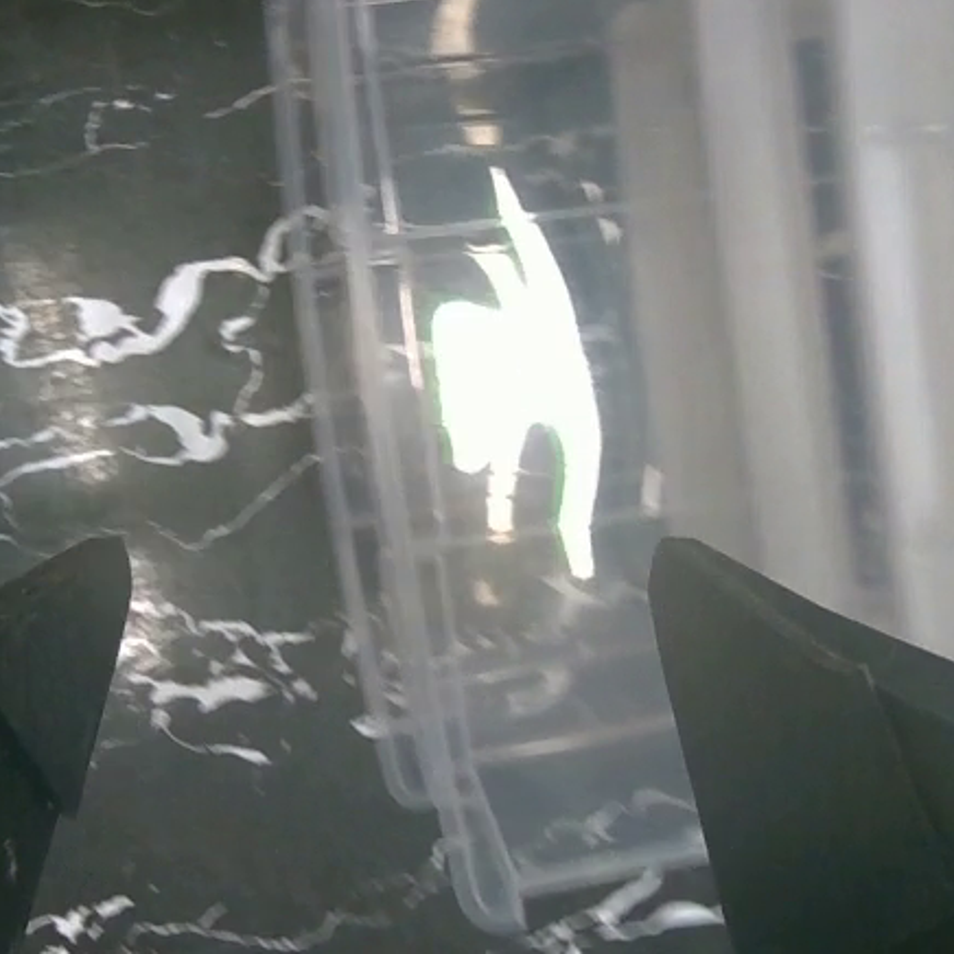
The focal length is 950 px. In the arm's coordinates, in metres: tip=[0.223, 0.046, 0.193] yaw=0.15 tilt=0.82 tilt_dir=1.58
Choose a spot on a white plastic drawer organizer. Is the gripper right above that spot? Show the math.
White plastic drawer organizer: at (812, 274)
Spot straight below the gripper: (307, 461)
Error right in the picture ≈ 0.179 m
Error up in the picture ≈ 0.064 m
Picture right, in the arm's axes = (cos(yaw), sin(yaw)) = (cos(0.15), sin(0.15)) = (0.989, 0.149)
Picture up, in the arm's axes = (-sin(yaw), cos(yaw)) = (-0.149, 0.989)
Move = error right × picture right + error up × picture up = 0.179 × (0.989, 0.149) + 0.064 × (-0.149, 0.989) = (0.167, 0.090) m
Goal = tip + move = (0.223, 0.046) + (0.167, 0.090) = (0.390, 0.136) m
Distance to move = √(0.167² + 0.090²) = 0.190 m
Lined up (within 0.02 m)? 0.190 ≥ 0.02, so no
